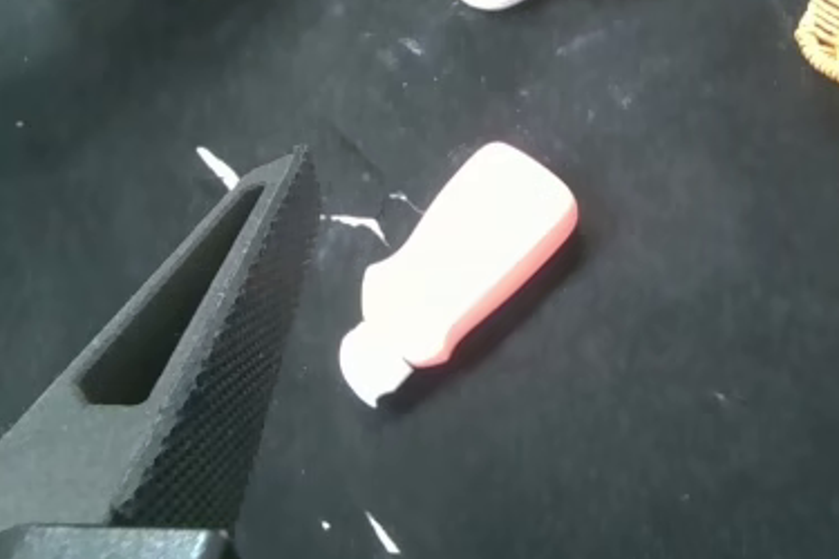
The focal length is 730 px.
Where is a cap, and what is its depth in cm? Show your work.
Location: (376, 367)
Edge pixels: (349, 331), (390, 389)
Apparent size = √((390 − 349)² + (389 − 331)²) = 71 px
Real size ≈ 2.9 cm
Distance = focal length × real size / apparent size = 730 × 2.9 / 71 = 29.8 cm
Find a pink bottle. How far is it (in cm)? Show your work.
Location: (500, 220)
Edge pixels: (349, 382), (545, 169)
Apparent size = √((545 − 349)² + (382 − 169)²) = 289 px
Real size ≈ 11.6 cm
Distance = focal length × real size / apparent size = 730 × 11.6 / 289 = 29.3 cm
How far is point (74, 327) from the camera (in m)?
0.349
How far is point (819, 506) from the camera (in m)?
0.247
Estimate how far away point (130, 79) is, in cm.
42.2
